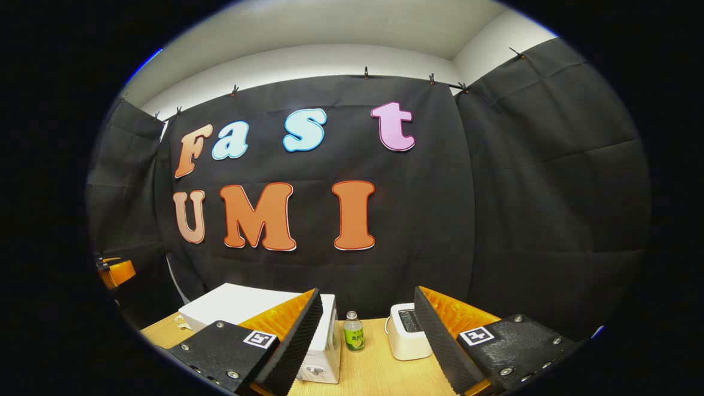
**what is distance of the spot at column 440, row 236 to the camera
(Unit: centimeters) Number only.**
72.9

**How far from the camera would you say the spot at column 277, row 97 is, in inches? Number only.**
30.4

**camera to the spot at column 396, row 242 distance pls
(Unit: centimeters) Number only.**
72.0

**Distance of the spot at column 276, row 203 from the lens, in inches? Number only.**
28.2

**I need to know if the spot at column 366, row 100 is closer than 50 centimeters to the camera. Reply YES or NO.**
NO

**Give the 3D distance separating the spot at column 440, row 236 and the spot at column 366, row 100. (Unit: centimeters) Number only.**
77.2

